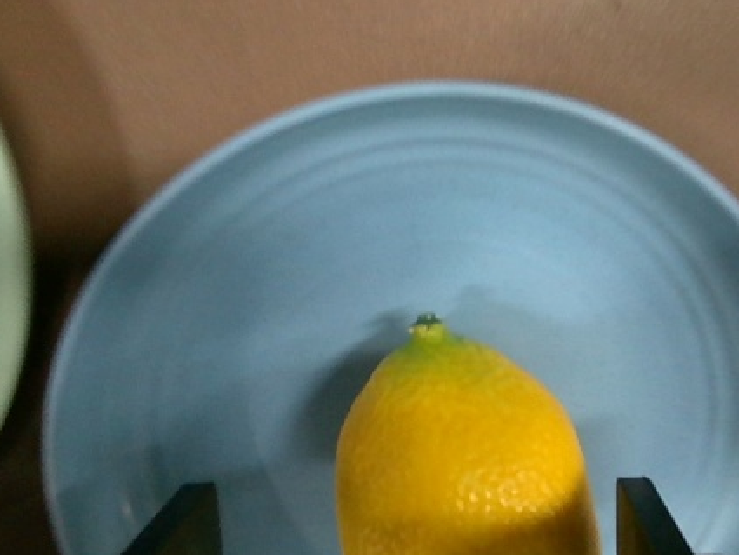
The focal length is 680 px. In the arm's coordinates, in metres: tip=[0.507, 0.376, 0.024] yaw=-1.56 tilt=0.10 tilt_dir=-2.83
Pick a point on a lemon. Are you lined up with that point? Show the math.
Lemon: at (466, 517)
Going straight down, the gripper lands at: (420, 487)
Error right in the picture: about 0.010 m
Error up in the picture: about 0.014 m (measured parallel to the ground, though from here the point appears below the landing spot)
Picture right, in the arm's axes = (cos(yaw), sin(yaw)) = (cos(-1.56), sin(-1.56)) = (0.011, -1.000)
Picture up, in the arm's axes = (-sin(yaw), cos(yaw)) = (1.000, 0.011)
Move = error right * picture right + error up * picture up = 0.010 * (0.011, -1.000) + 0.014 * (1.000, 0.011) = (0.014, -0.010) m
Target = tip + move = (0.507, 0.376) + (0.014, -0.010) = (0.521, 0.366) m
Length of the move = sqrt(0.014^2 + (-0.010)^2) = 0.017 m
Lined up (within 0.02 m)? 0.017 < 0.02, so yes
